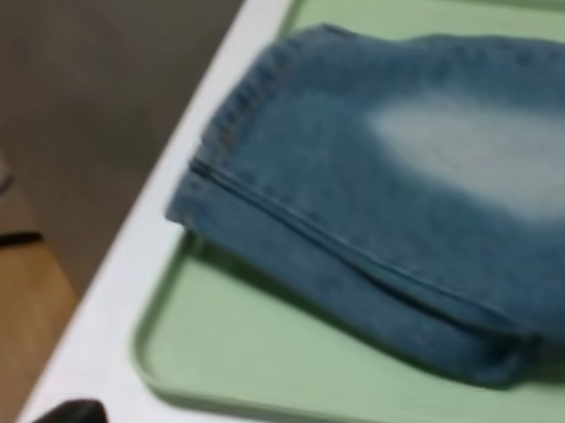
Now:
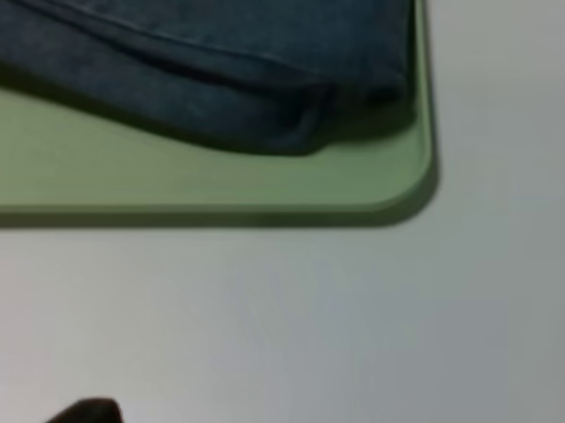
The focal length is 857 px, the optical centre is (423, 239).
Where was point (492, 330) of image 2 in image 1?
out of view
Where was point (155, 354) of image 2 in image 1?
out of view
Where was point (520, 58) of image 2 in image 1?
out of view
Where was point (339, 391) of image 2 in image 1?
out of view
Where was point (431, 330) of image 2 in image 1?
out of view
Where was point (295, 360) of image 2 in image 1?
out of view
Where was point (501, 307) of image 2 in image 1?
out of view
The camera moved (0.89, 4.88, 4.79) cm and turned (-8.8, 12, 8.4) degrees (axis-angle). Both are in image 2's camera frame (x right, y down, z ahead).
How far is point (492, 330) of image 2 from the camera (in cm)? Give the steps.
Match in image 1: out of view, so can't triangulate
Depth: about 36.8 cm
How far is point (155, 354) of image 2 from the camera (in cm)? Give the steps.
Match in image 1: out of view, so can't triangulate
Depth: about 34.2 cm
